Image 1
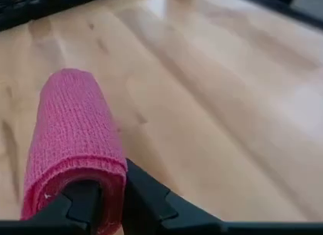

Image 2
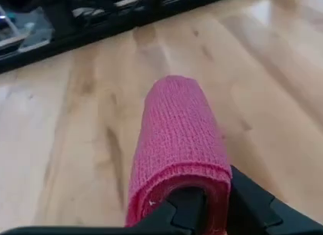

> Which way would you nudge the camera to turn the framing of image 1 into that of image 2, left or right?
Left.
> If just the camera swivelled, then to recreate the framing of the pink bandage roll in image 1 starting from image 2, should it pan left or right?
Right.
